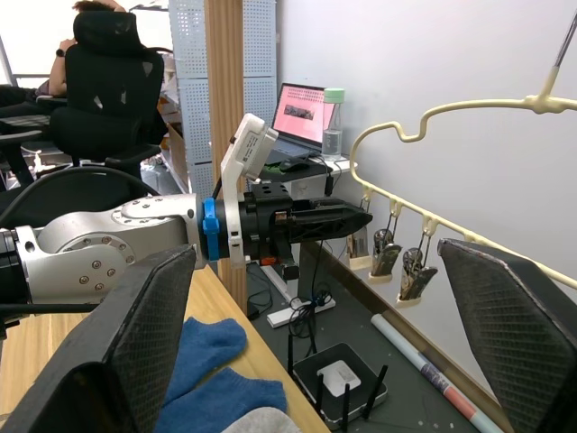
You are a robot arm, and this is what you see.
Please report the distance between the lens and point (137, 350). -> Approximately 6.6 centimeters.
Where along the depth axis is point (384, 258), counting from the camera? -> Approximately 32.5 centimeters.
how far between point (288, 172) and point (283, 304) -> Approximately 55.4 centimeters.
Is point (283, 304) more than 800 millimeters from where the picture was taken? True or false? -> True.
